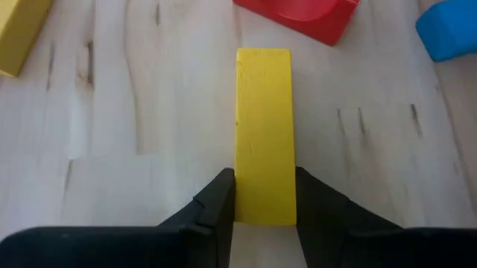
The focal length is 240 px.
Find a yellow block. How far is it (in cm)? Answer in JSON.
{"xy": [265, 198], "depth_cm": 8.6}
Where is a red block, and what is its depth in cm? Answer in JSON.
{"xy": [318, 18], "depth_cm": 10.6}
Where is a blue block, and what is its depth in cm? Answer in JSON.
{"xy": [446, 24], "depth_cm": 10.4}
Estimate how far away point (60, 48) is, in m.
0.11
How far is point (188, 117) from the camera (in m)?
0.10
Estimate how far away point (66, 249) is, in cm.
3.6
